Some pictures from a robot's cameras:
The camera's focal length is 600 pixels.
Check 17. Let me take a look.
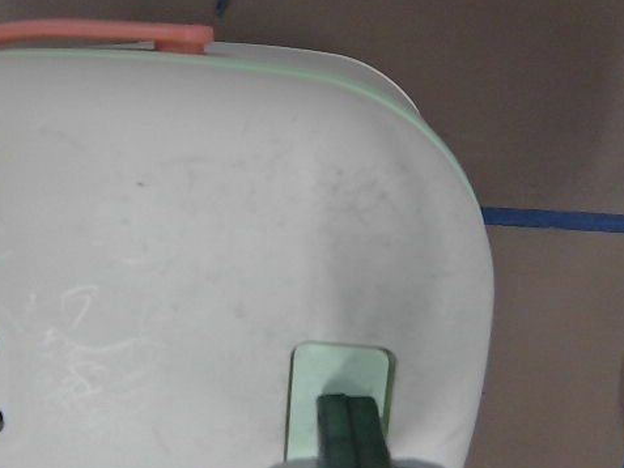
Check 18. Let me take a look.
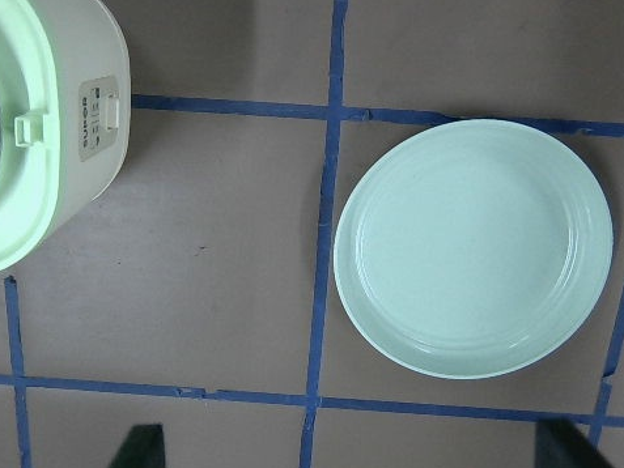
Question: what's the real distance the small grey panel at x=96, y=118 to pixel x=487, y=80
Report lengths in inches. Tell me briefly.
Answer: Estimated: 10.4 inches.

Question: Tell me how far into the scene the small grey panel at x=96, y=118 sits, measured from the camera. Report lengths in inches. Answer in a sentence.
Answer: The small grey panel at x=96, y=118 sits about 13.1 inches away.

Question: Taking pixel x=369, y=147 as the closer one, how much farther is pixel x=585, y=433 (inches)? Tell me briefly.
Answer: Something like 2.9 inches.

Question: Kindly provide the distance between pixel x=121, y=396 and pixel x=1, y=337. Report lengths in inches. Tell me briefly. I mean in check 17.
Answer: Looks like 1.3 inches.

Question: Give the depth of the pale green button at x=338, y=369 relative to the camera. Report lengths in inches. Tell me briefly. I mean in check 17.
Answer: Somewhere near 5.9 inches.

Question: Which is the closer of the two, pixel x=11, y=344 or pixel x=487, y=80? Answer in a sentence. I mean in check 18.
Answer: Pixel x=487, y=80 is closer to the camera.

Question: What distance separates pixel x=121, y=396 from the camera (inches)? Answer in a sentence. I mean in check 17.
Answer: Pixel x=121, y=396 sits about 6.2 inches away.

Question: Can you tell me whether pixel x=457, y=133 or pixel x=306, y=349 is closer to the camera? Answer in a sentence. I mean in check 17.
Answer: Pixel x=306, y=349 sits closer.

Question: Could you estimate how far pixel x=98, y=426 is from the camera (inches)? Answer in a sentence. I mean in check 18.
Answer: It's roughly 20.6 inches from the lens.

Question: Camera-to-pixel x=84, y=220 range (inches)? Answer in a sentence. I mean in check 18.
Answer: That's 18.2 inches.

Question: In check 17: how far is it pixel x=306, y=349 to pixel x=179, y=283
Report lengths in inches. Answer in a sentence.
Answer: It comes to 1.4 inches.

